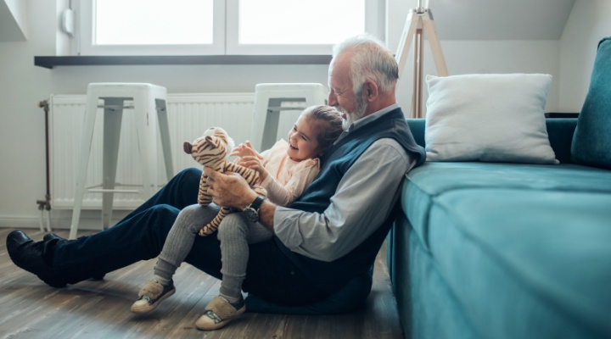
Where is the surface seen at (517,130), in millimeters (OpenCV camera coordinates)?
(716, -131, 1796)

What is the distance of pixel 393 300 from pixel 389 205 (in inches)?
23.1

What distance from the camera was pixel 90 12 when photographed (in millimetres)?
3352

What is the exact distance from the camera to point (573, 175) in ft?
3.94

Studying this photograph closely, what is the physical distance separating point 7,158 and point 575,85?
334 centimetres

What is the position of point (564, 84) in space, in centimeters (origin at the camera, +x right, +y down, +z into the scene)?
(144, -47, 296)

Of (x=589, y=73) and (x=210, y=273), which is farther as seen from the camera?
(x=589, y=73)

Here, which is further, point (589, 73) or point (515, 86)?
point (589, 73)

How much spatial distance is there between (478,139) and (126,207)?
7.00 ft

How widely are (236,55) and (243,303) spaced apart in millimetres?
1830

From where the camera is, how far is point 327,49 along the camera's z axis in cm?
328

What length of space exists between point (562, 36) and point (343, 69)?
6.53 feet

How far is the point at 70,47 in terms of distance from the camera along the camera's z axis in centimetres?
337

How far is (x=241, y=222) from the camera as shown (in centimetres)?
150

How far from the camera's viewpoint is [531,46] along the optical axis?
3.01 metres

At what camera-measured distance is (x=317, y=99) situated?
8.16 feet

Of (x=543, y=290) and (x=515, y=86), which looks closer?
(x=543, y=290)

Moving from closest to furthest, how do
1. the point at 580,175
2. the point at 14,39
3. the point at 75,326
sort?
the point at 580,175, the point at 75,326, the point at 14,39

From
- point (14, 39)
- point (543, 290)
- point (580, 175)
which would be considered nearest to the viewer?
point (543, 290)

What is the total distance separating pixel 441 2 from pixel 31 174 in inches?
104

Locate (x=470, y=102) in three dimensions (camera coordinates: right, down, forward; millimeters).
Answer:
(582, -235, 1872)

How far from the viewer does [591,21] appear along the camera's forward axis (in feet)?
8.68

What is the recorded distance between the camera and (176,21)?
3.37m
